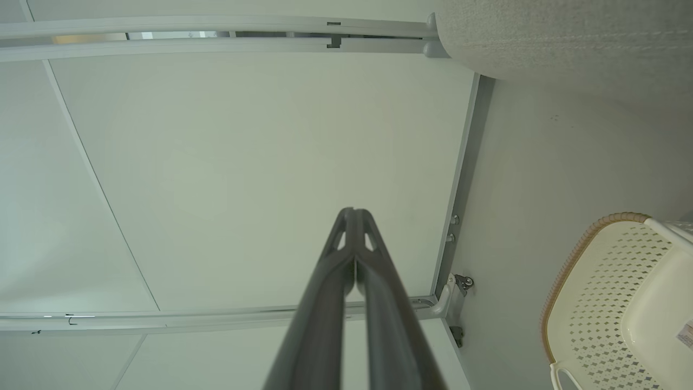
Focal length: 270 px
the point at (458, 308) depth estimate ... 1.029 m
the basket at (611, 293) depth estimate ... 0.392 m
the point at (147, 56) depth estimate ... 0.681 m
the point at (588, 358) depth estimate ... 0.404 m
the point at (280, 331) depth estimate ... 1.001 m
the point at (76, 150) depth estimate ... 0.777 m
